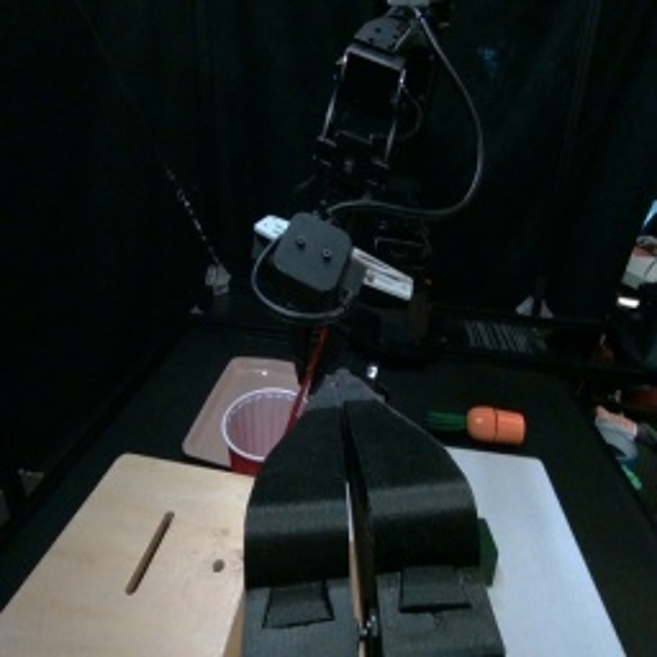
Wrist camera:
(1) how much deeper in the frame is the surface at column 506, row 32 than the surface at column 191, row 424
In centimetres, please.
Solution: 21.9
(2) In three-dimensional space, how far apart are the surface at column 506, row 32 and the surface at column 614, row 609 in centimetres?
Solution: 80.6
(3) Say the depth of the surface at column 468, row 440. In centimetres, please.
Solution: 60.1
